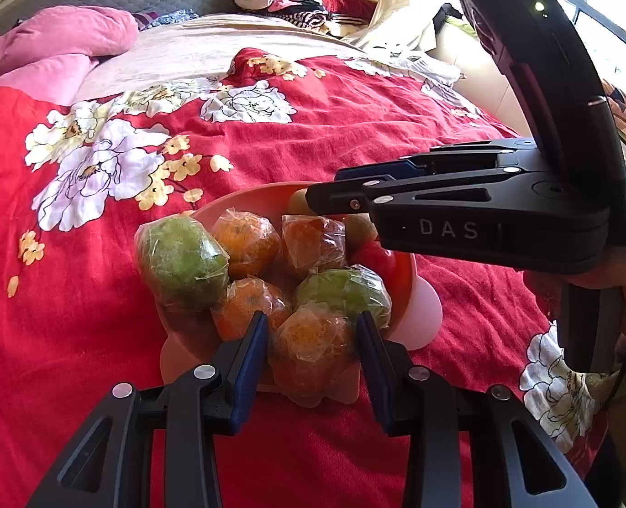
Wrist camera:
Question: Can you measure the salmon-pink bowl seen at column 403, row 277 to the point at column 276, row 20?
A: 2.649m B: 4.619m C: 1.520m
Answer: C

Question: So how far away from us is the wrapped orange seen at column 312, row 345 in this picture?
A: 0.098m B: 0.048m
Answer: A

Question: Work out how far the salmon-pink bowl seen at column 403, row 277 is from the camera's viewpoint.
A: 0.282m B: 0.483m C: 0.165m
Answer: C

